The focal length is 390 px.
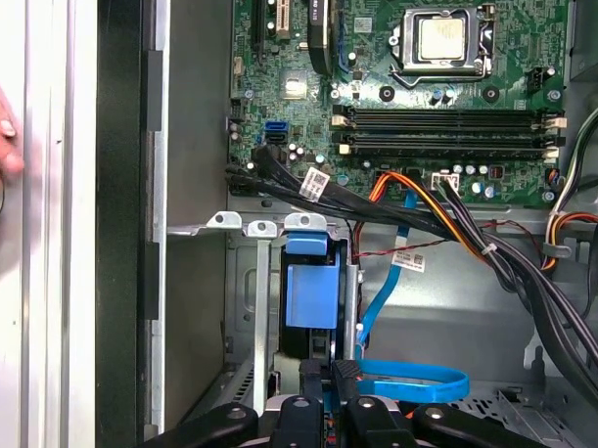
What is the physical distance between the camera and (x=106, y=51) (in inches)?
5.99

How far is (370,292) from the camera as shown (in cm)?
31.7

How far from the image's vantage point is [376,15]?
0.294m

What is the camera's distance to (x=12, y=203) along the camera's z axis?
35.7 centimetres

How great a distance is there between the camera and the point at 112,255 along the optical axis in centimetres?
15.4

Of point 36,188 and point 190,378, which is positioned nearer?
point 190,378

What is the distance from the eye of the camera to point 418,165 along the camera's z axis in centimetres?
28.7

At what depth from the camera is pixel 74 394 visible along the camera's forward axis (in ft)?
1.164

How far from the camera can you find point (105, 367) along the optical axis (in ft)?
0.512

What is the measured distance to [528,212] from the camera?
0.954ft

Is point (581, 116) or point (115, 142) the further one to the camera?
point (581, 116)

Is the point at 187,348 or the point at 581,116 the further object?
the point at 581,116

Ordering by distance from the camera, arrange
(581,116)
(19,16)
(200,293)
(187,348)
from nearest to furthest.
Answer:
(187,348), (200,293), (581,116), (19,16)

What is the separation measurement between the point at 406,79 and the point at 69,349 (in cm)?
37.5

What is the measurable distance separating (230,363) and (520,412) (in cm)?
22.3

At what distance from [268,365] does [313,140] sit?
18.2 cm

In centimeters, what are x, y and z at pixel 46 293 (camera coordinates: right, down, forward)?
(-23.2, 6.4, 35.4)

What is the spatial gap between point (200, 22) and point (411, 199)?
0.562 ft

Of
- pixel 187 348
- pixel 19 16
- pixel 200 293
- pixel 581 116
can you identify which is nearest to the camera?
pixel 187 348

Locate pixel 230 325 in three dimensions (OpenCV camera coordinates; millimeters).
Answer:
(-57, 85, 325)

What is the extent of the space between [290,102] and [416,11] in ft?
0.374

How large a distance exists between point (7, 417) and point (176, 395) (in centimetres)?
26.5

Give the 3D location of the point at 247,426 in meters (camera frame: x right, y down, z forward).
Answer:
(-0.014, 0.054, 0.102)
